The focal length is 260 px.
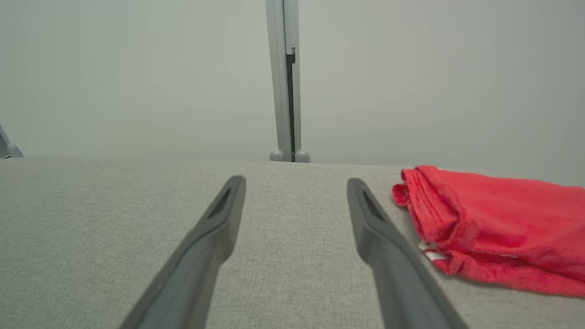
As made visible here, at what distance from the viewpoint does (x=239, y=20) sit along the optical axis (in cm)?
57.5

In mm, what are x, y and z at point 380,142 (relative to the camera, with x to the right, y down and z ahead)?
(224, -57, 657)

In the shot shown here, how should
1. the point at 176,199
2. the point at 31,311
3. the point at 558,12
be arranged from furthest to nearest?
the point at 558,12, the point at 176,199, the point at 31,311

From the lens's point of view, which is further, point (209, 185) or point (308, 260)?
point (209, 185)

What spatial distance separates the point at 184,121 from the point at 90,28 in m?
0.311

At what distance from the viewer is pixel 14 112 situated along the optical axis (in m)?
0.824

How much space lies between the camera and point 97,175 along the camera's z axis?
40.0cm

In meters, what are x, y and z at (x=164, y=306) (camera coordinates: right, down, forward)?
(-0.029, 0.032, 0.058)

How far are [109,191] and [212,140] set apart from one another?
0.398 metres

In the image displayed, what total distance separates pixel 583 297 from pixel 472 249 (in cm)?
9.9

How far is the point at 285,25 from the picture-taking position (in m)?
0.573

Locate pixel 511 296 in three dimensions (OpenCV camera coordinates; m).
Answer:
(0.173, 0.105, 0.191)

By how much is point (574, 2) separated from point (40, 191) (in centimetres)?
96.3

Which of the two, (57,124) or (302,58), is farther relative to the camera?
(57,124)

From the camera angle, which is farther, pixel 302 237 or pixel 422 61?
pixel 422 61

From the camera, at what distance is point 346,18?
539mm

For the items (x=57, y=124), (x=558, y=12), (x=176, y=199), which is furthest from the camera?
(x=57, y=124)

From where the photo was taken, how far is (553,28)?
474 mm

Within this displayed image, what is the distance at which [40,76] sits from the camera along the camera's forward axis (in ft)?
2.421

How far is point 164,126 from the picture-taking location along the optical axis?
74.1 cm

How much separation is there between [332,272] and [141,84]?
28.01 inches

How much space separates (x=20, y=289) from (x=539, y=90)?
0.875 meters

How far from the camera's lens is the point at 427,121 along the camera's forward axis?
60.9 centimetres
